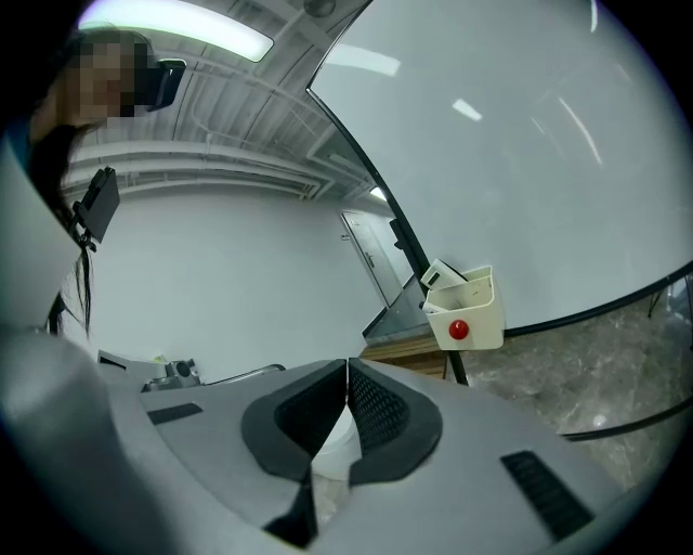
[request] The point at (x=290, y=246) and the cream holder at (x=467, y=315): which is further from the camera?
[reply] the point at (x=290, y=246)
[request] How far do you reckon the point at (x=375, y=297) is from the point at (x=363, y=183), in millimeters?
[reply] 2204 mm
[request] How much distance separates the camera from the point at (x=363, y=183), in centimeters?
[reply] 295.3 cm
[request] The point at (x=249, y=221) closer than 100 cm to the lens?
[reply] no
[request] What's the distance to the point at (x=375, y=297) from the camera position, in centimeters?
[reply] 261.8 cm
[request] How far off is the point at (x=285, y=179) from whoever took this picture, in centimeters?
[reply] 195.3 cm
